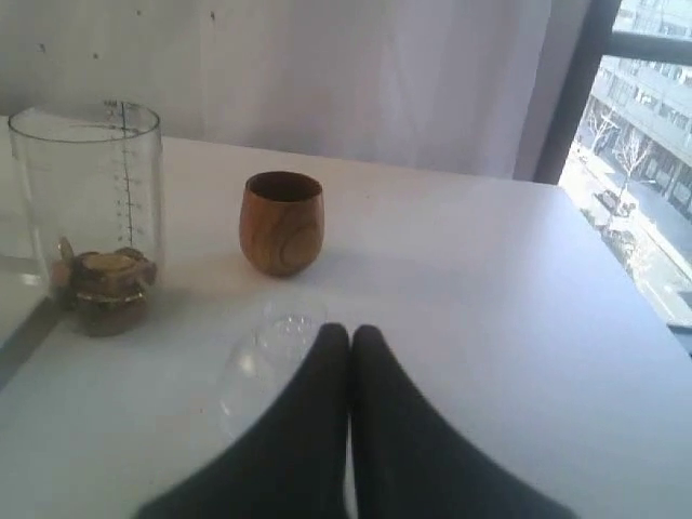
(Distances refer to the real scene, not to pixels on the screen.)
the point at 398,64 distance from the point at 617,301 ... 42.2 centimeters
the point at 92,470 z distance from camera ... 28.2 centimeters
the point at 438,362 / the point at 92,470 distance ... 22.7 centimeters
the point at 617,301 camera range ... 48.7 centimeters
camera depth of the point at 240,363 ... 35.2 centimeters
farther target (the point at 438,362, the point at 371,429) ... The point at 438,362
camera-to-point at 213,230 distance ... 52.7 centimeters
